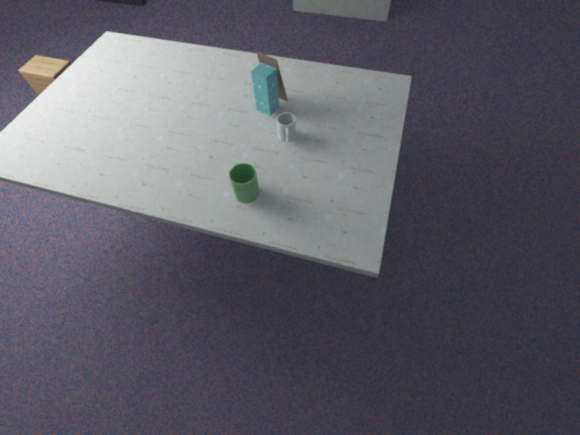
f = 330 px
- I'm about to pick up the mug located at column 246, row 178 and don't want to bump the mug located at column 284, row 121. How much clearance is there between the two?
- 19.4 centimeters
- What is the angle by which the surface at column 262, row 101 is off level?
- 90 degrees
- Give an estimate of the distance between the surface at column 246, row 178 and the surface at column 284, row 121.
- 28.1 centimeters
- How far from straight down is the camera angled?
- 32 degrees
